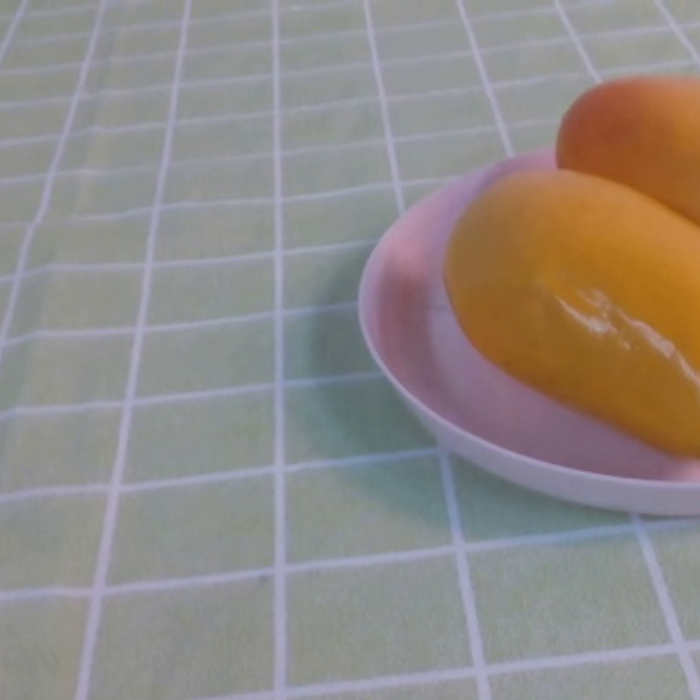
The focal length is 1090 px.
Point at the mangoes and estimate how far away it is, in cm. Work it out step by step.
Location: (628, 309)
Edges: (576, 408), (674, 213)
Span in pixels = √((674 − 576)² + (408 − 213)²) = 218 px
Actual span ≈ 6.1 cm
Depth = focal length × actual span ÷ span in pixels = 1090 × 6.1 ÷ 218 = 30.5 cm
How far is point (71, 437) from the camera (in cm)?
34.4
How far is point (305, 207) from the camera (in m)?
0.440
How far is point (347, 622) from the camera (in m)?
0.278
